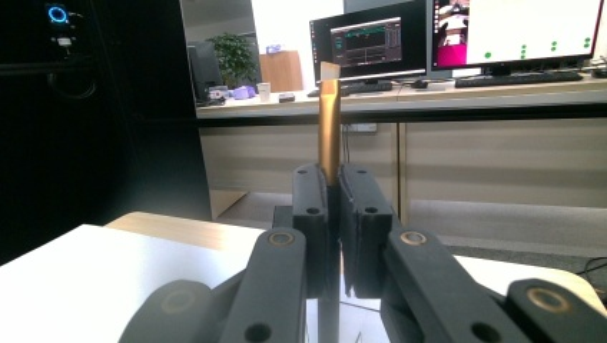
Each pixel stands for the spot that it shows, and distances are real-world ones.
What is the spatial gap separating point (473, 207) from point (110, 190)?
1950mm

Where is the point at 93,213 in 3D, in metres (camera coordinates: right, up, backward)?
(-1.040, -0.217, -1.535)

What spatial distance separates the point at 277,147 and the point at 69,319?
1.333 metres

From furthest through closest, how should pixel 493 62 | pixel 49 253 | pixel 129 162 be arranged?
pixel 129 162 > pixel 493 62 > pixel 49 253

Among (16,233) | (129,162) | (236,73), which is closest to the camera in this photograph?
(16,233)

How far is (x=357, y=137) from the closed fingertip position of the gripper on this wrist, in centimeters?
138.3

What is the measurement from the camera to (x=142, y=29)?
1321mm

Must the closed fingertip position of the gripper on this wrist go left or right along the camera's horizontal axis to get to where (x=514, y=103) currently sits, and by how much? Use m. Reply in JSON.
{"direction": "right", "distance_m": 0.589}

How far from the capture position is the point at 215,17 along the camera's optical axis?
4419 mm

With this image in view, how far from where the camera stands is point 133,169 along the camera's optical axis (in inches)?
61.11

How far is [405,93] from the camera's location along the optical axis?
134.4cm

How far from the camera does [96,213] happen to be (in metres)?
1.547

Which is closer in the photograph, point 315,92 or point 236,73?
point 315,92

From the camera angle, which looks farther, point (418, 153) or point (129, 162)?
point (129, 162)

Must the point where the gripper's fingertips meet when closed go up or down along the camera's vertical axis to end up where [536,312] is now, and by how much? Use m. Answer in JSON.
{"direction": "down", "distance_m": 0.017}

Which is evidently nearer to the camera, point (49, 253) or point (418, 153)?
point (49, 253)

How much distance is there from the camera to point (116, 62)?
139.1 centimetres

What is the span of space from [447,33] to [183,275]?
151.2 centimetres

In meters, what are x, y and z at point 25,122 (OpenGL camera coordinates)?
(-1.129, 0.195, -1.255)

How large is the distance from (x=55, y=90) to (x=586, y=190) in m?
2.258

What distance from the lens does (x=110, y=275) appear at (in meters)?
0.438

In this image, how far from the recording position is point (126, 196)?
61.27 inches

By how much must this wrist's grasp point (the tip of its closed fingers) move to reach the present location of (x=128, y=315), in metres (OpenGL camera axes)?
(-0.213, -0.163, -0.247)

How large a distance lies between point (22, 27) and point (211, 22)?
11.641 feet

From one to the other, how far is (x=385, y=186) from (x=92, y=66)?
4.879 feet

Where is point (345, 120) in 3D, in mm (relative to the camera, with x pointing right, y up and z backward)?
(148, 172, -1083)

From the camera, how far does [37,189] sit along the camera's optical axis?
1.291m
